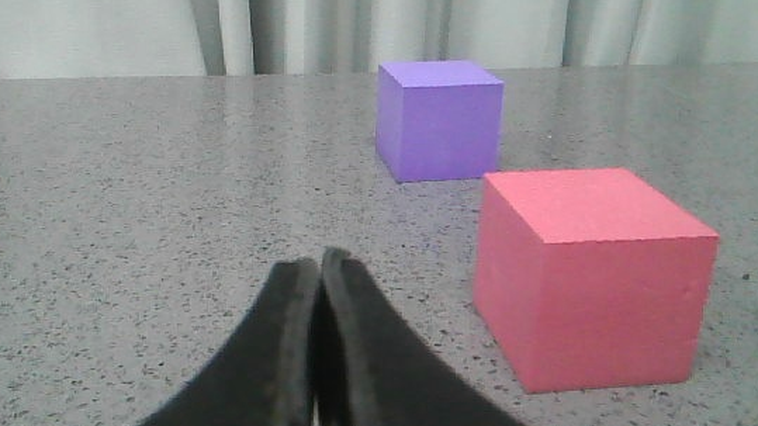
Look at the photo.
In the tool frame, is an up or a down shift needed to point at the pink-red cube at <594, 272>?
Move the gripper down.

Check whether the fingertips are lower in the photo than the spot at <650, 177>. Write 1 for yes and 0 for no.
1.

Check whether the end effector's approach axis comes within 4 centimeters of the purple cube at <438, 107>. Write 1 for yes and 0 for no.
0

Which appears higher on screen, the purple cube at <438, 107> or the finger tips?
The purple cube at <438, 107> is higher in the image.

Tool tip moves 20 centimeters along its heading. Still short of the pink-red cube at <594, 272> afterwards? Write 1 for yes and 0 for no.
0

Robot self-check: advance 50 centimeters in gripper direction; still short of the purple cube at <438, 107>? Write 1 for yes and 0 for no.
0

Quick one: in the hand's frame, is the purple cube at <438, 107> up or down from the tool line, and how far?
Shift 4.7 centimeters down.

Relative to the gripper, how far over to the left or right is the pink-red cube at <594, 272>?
Approximately 9.4 centimeters right.

